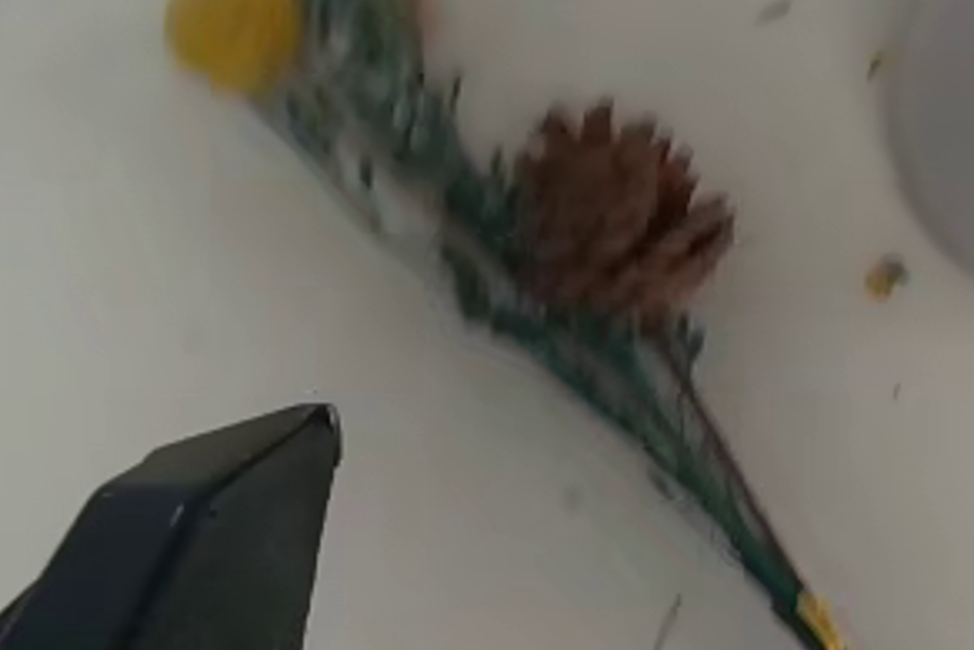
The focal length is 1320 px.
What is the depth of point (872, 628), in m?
0.235
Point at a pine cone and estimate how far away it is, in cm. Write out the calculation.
Pixel: (612, 208)
Opposite edges: (517, 151), (701, 283)
Apparent size = √((701 - 517)² + (283 - 151)²) = 226 px
Actual size ≈ 4.1 cm
Distance = focal length · actual size / apparent size = 1320 · 4.1 / 226 = 23.9 cm
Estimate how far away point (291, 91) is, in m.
0.252
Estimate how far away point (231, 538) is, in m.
0.080
